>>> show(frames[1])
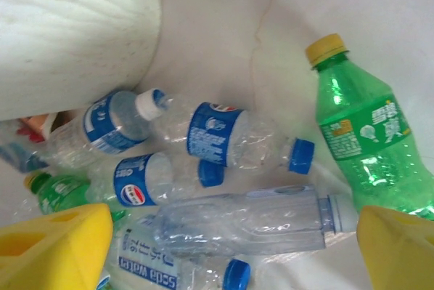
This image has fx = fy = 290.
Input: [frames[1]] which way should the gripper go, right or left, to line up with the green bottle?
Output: Right
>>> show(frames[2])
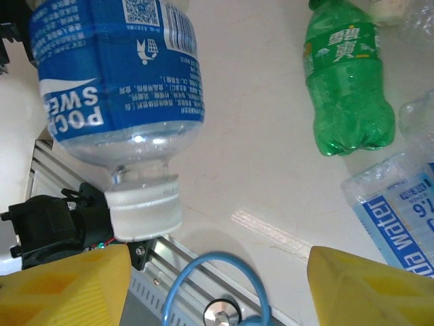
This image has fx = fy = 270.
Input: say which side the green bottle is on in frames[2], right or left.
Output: Right
